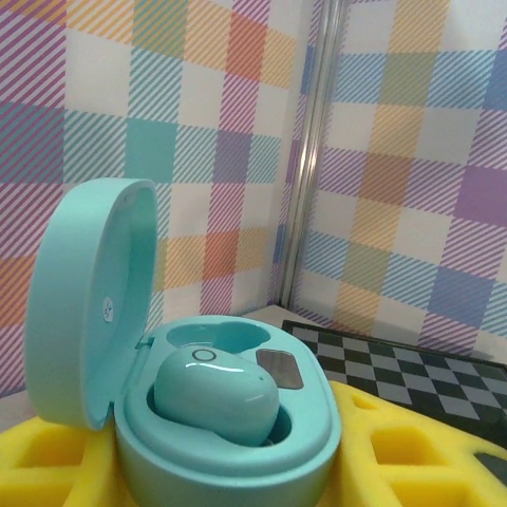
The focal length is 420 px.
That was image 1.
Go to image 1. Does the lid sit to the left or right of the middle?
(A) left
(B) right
(A) left
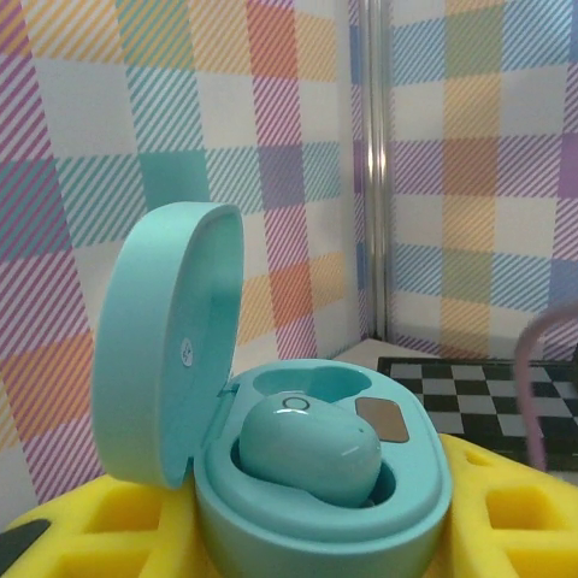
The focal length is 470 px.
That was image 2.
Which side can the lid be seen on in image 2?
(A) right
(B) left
(B) left
